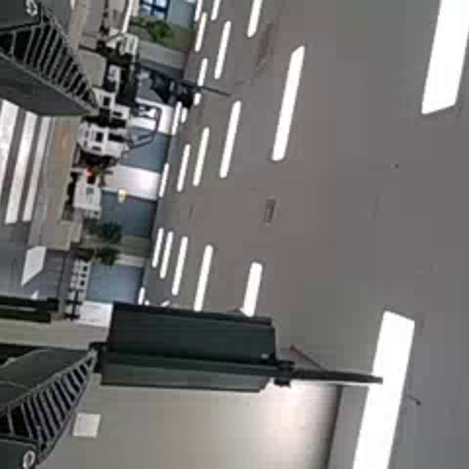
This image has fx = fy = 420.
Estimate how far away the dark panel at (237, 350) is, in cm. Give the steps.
True size ≈ 32.2 cm
Opposite edges: (235, 390), (239, 314)
Size in the image = sqrt((239 - 235)^2 + (390 - 314)^2) = 76 px
Depth = focal length * true size / size in the image = 420 * 32.2 / 76 = 177.9 cm
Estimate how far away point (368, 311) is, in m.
2.617
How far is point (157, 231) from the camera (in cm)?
1136.6
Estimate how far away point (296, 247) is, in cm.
371.4
